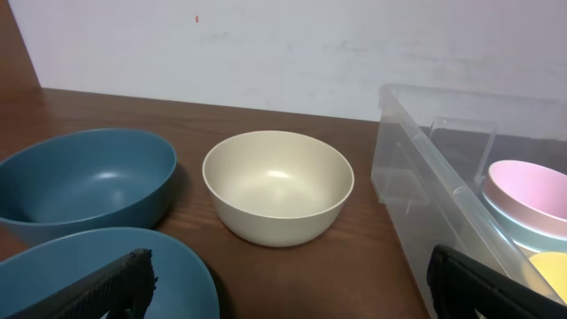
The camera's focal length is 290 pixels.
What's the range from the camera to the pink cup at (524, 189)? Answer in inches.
9.6 in
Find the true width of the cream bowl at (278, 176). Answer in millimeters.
155 mm
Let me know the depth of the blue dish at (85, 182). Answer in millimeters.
357 mm
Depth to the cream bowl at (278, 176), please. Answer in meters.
0.400 m
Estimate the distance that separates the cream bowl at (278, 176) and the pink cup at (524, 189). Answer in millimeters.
265 mm
